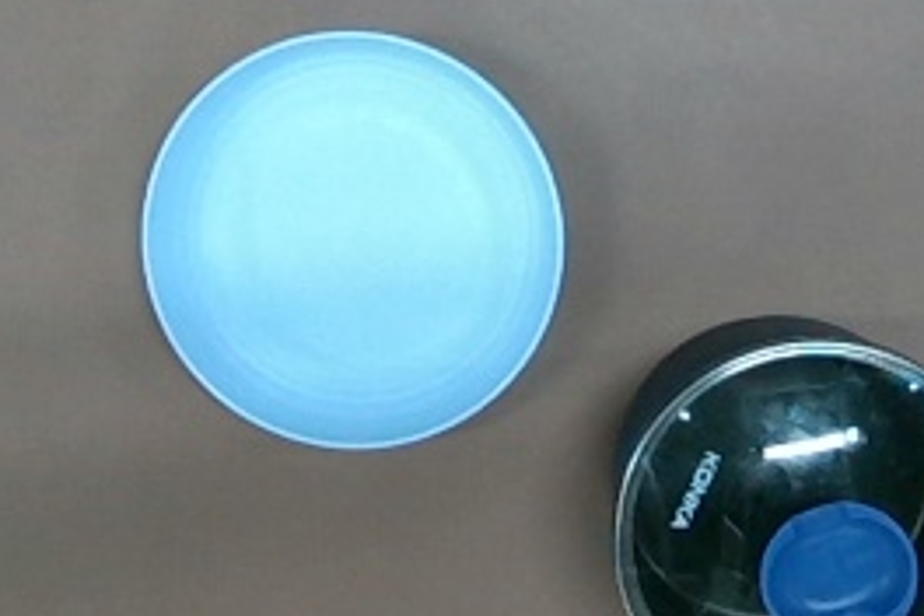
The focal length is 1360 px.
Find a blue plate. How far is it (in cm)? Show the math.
Pixel: (355, 208)
Edges: (145, 239), (561, 239)
Span in pixels = 561 - 145 = 416 px
Actual span ≈ 19.8 cm
Distance from the camera = focal length * actual span / span in pixels = 1360 * 19.8 / 416 = 64.7 cm
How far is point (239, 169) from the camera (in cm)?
64.9
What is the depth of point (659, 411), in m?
0.568
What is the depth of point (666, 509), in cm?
54.8
